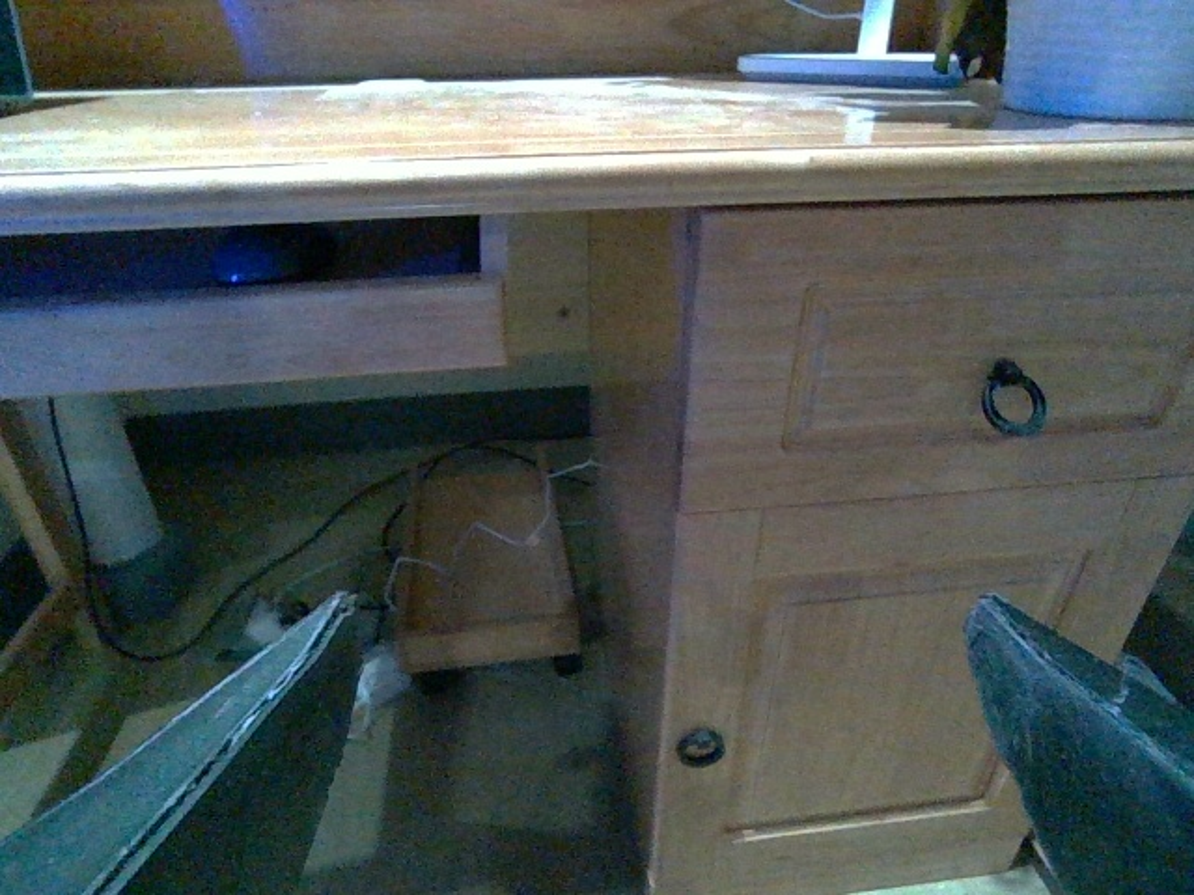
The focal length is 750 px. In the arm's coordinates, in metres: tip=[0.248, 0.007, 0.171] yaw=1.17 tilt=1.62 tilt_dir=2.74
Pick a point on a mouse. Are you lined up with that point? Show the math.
Mouse: at (275, 252)
Spot straight below the gripper: (655, 622)
Gap right in the picture ≈ -0.172 m
Gap up in the picture ≈ 0.302 m
Picture right, in the arm's axes = (cos(yaw), sin(yaw)) = (cos(1.17), sin(1.17)) = (0.390, 0.921)
Picture up, in the arm's axes = (-sin(yaw), cos(yaw)) = (-0.921, 0.390)
Move = gap right · picture right + gap up · picture up = -0.172 · (0.390, 0.921) + 0.302 · (-0.921, 0.390) = (-0.345, -0.041) m
Target = tip + move = (0.248, 0.007) + (-0.345, -0.041) = (-0.097, -0.034) m
Distance to move = √((-0.345)² + (-0.041)²) = 0.347 m
Lined up (within 0.02 m)? 0.347 ≥ 0.02, so no
